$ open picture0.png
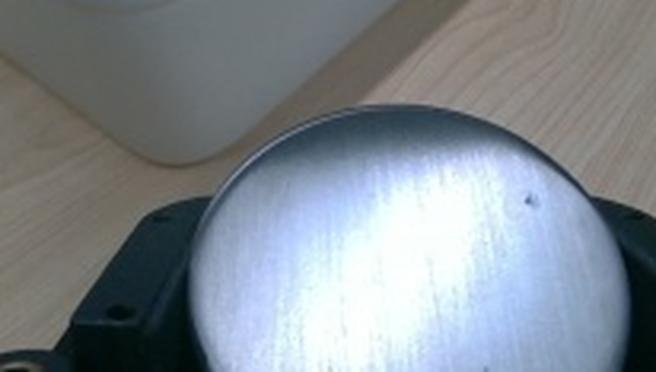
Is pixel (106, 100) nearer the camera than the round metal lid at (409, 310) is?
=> no
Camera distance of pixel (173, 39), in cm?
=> 22.1
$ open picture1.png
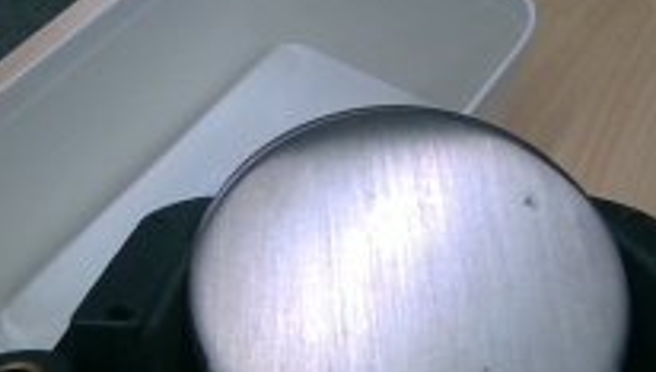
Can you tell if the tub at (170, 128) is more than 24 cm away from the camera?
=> yes
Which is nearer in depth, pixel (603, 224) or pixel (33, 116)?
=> pixel (603, 224)
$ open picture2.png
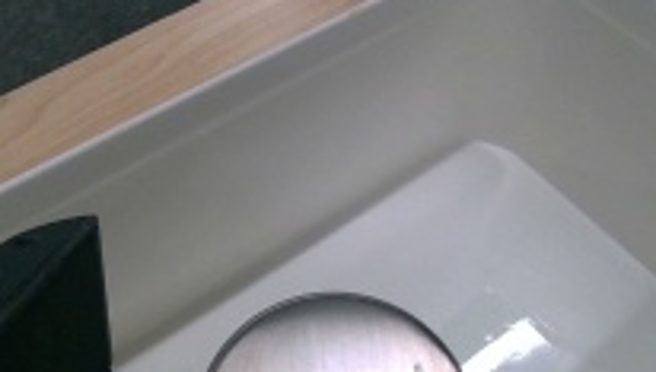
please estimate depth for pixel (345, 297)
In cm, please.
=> 13.6
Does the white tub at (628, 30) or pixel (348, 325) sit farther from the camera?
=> white tub at (628, 30)
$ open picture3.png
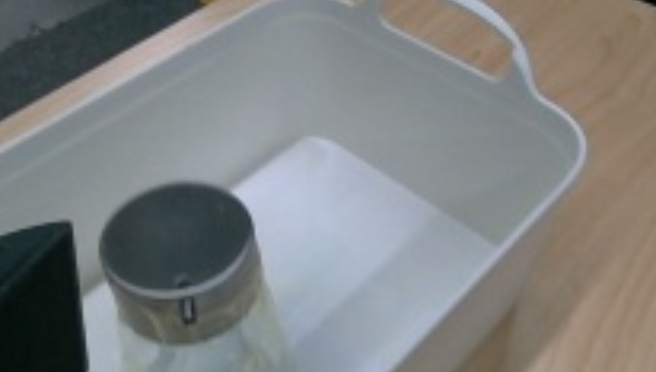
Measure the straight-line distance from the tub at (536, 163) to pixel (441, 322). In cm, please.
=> 11.6
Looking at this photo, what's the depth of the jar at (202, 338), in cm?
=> 22.6
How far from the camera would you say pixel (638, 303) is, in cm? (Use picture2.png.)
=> 25.6
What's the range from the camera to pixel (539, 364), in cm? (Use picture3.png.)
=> 31.6
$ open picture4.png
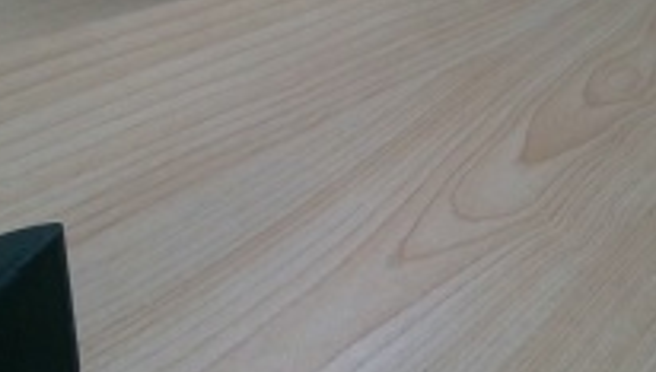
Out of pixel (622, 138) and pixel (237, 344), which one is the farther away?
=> pixel (622, 138)
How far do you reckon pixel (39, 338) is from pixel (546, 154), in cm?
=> 19.7
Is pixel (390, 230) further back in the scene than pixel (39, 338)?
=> yes
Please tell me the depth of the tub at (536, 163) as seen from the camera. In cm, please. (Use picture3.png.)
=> 31.0
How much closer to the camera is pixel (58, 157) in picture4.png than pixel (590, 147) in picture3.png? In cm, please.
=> 21.8
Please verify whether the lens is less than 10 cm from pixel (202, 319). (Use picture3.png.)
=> no
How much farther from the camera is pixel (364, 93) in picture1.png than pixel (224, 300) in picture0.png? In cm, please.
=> 33.4
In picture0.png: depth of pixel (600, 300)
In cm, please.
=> 7.6
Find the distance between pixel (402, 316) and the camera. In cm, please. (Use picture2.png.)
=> 13.4
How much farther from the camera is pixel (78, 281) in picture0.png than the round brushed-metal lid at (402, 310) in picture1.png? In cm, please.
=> 17.3
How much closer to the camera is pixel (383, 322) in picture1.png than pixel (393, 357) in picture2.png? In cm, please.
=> 5.5
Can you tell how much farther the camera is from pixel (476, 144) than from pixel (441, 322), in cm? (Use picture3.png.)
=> 10.8
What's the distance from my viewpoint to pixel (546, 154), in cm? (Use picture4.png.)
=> 24.3
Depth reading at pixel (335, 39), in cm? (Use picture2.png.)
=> 20.8
